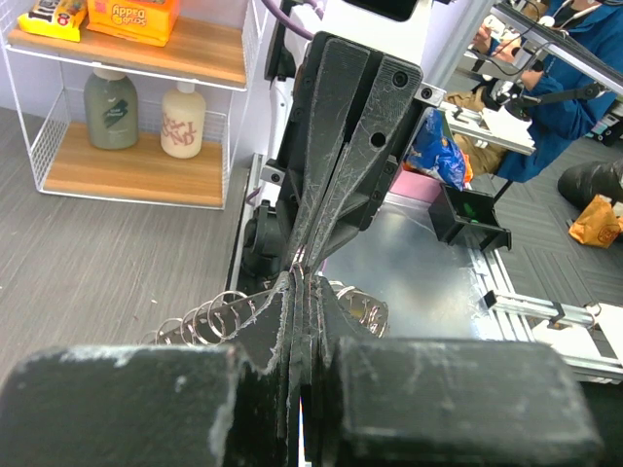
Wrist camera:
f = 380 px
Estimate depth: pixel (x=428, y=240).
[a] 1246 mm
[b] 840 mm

[b] 840 mm

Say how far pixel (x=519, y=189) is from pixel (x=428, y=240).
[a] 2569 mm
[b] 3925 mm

[a] 2569 mm

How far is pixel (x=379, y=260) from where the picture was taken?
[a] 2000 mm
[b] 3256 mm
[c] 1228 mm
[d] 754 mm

[d] 754 mm

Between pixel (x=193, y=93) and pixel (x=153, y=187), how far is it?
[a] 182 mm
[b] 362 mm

[a] 182 mm

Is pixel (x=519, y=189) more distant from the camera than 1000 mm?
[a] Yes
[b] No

[a] Yes

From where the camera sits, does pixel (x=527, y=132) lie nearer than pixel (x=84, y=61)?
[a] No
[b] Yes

[a] No

